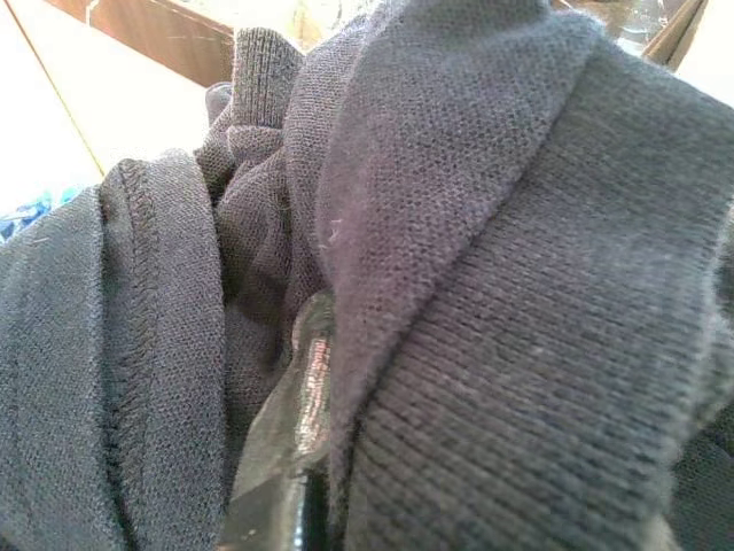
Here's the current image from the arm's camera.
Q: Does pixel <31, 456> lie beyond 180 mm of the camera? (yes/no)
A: No
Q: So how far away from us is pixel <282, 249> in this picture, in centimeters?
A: About 9.5 cm
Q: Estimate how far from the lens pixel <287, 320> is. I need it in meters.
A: About 0.092 m
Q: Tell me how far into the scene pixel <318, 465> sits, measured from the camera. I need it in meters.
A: About 0.059 m
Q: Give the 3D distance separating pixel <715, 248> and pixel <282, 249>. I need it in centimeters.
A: About 7.1 cm
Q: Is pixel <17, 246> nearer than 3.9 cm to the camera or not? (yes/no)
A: No
